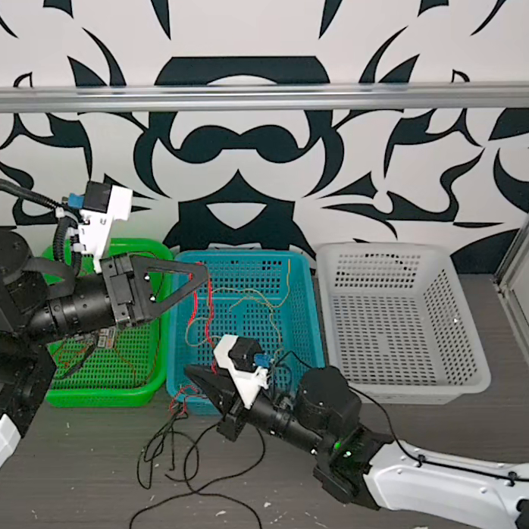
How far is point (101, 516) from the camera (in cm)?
90.4
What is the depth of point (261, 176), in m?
1.097
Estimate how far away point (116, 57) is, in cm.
92.8
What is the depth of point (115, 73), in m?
0.943
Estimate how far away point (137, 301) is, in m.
0.558
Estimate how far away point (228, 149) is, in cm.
106.1
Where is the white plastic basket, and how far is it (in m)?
(400, 321), 1.163 m
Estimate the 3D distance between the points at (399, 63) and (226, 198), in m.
0.383
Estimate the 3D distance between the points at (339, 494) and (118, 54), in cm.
74.8
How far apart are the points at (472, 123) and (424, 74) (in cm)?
14.3
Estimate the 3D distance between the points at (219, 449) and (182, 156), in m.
0.537
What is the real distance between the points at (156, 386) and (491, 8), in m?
0.780
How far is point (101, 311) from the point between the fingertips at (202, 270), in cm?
11.3
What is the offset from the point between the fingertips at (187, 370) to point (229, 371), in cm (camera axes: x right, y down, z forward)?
5.2, -0.5, -10.0
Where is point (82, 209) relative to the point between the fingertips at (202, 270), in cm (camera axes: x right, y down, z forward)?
-11.9, -5.8, -2.2
